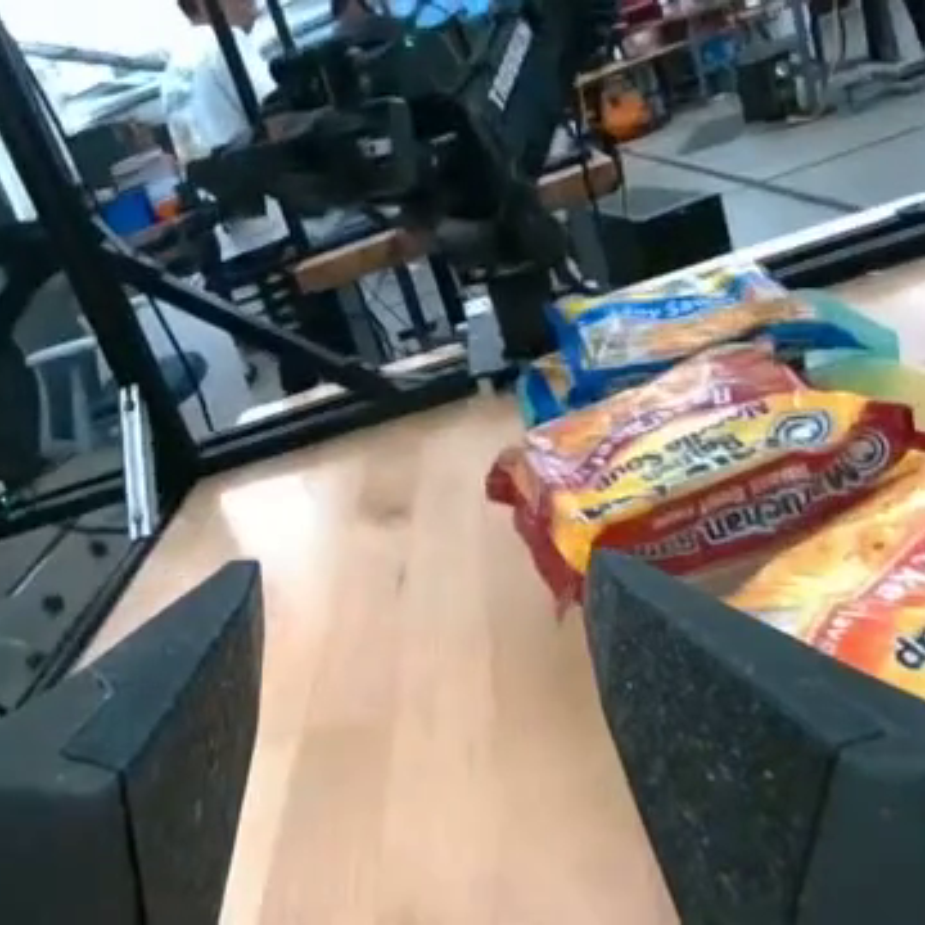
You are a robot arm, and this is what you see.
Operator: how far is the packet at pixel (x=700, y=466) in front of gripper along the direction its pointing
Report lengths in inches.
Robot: approximately 6.9 inches
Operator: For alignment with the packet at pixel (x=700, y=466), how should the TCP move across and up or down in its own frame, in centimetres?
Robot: right by 11.4 centimetres; down by 4.8 centimetres
